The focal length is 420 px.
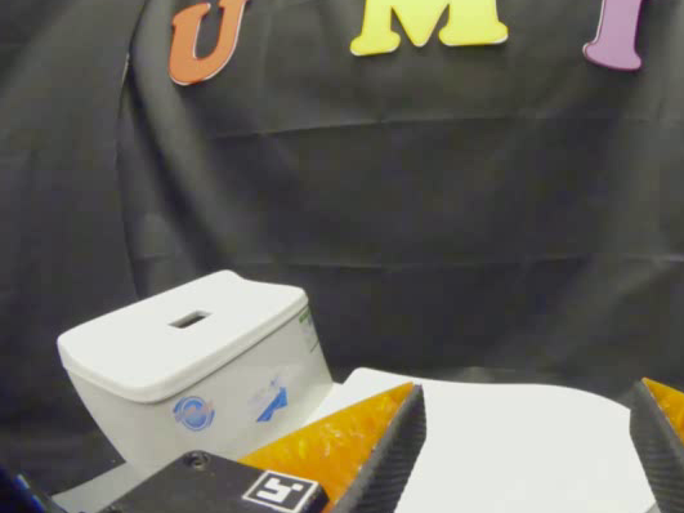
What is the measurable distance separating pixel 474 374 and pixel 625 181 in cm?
77.0

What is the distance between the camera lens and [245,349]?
0.493 meters

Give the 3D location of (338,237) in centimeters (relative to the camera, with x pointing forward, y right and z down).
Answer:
(114.7, -1.1, -5.7)

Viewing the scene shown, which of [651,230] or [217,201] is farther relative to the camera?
[217,201]

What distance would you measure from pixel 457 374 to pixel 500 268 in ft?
1.359

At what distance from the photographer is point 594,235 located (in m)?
0.879

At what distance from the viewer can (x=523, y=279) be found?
0.993 meters

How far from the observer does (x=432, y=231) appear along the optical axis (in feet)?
3.408

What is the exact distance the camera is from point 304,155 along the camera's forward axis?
43.32 inches

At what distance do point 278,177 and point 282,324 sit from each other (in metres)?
0.672

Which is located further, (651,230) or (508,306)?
(508,306)

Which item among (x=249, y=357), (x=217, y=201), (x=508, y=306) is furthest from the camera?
(x=217, y=201)

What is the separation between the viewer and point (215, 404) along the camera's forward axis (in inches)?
16.40

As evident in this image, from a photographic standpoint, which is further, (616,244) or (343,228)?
(343,228)

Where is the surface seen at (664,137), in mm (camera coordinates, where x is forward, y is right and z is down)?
(714, 726, -329)

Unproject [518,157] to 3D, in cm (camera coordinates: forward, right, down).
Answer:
(89.0, 40.6, -27.0)

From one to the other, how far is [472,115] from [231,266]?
2.972 feet

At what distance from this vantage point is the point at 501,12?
0.778m

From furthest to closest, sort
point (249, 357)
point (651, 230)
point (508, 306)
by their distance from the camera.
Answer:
point (508, 306), point (651, 230), point (249, 357)

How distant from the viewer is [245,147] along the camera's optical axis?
116.6 centimetres

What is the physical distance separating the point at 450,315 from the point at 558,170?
530mm

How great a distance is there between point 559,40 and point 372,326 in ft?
3.319

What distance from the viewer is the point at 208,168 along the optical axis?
48.91 inches
